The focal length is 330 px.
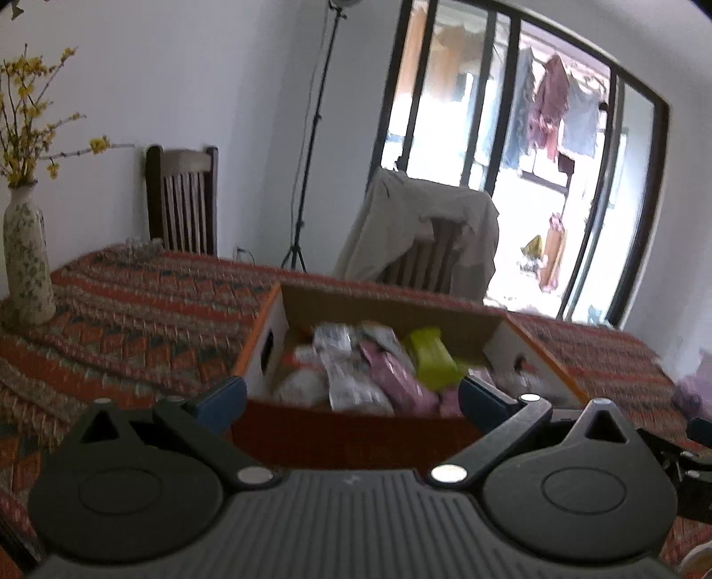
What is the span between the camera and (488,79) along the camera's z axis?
5.517 ft

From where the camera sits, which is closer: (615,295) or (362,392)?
(362,392)

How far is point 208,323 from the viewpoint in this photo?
42.6cm

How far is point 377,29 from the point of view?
4.879 feet

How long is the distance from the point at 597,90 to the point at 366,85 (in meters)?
2.440

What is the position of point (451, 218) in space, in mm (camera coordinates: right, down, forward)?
(351, -282, 1141)

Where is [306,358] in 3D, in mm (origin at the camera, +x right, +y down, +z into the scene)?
(-43, 57, 300)

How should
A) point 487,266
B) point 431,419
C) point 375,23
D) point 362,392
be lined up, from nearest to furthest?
point 431,419
point 362,392
point 487,266
point 375,23

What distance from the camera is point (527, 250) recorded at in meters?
3.584

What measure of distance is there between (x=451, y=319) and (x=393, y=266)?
78.6 cm

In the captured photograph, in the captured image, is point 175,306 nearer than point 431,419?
No

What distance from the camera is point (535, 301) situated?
296.1cm

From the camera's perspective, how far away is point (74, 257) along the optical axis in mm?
498

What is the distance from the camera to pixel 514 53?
60.32 inches

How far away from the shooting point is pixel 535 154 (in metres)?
3.070

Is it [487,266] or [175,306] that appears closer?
[175,306]

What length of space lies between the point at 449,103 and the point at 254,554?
2245 millimetres

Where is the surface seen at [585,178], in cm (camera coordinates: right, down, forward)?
(268.1, -137.0, 299.0)

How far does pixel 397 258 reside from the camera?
1198 millimetres

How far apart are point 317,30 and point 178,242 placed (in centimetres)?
149.5

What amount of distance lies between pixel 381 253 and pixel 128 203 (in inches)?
33.15

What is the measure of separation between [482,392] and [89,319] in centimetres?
48.2

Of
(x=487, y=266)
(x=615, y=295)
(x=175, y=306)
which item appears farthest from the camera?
(x=615, y=295)
